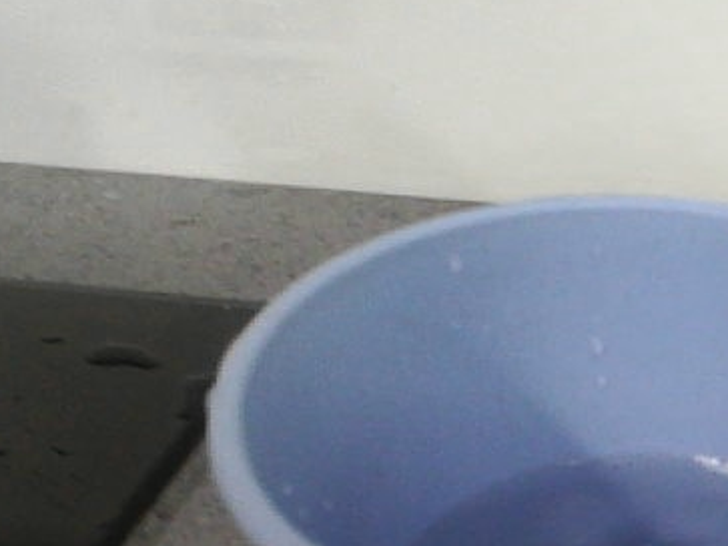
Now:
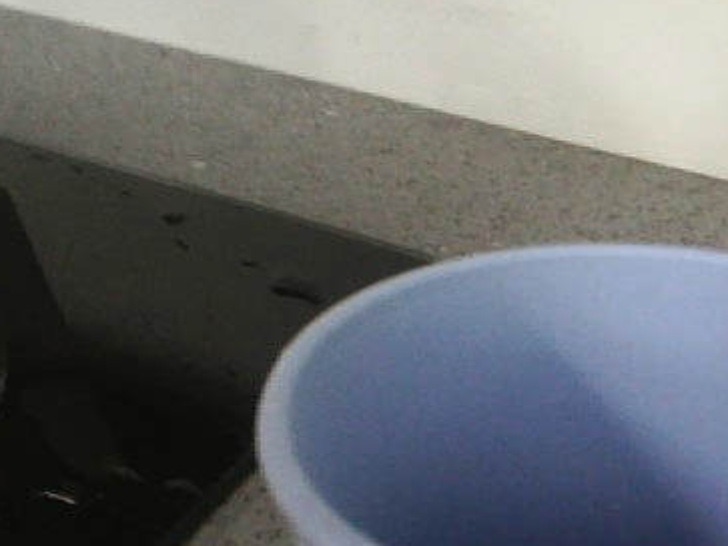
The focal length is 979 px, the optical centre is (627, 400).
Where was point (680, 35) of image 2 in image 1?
[501, 66]
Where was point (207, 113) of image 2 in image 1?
out of view
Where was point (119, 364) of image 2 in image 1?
out of view
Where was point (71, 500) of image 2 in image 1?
out of view
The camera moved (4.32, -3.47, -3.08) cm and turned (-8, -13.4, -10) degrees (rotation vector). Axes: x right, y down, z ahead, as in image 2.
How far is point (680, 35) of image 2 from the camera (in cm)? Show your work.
In image 1: (501, 66)
Lens distortion: small
Corrected for the turn = (501, 66) rotated by (8, 13.4, 10) degrees = (806, -95)
Parallax in y = -95 - 35 = -130 px
Pixels from centre = -95 - 400 = -495 px
Depth = (focal length * move down - pixels from centre * move ahead) / parallax = (979 * (-3.47) - (-495) * (-3.08)) / (-130) = (-3397.13 - 1524.6) / (-130) = -4921.73 / (-130) = 37.9 cm
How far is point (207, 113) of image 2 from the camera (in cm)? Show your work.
In image 1: out of view, so can't triangulate
Depth by eye ~ 42.7 cm
